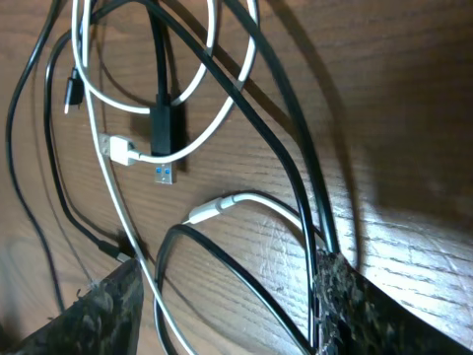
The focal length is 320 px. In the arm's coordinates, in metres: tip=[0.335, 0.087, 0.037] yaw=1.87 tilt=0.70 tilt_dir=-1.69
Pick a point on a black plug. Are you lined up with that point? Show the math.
Black plug: pixel (74, 92)
Where the gripper would land if it went straight down: (295, 243)
Offset right in the picture ~ -0.158 m
Offset up in the picture ~ 0.070 m
Picture right, in the arm's axes = (cos(yaw), sin(yaw)) = (cos(1.87), sin(1.87)) = (-0.295, 0.956)
Picture up, in the arm's axes = (-sin(yaw), cos(yaw)) = (-0.956, -0.295)
Move = offset right * picture right + offset up * picture up = -0.158 * (-0.295, 0.956) + 0.070 * (-0.956, -0.295) = (-0.020, -0.172) m
New position = tip + move = (0.335, 0.087) + (-0.020, -0.172) = (0.315, -0.085) m
Distance to move = sqrt((-0.020)**2 + (-0.172)**2) = 0.173 m
Lined up (within 0.02 m)? 0.173 >= 0.02, so no
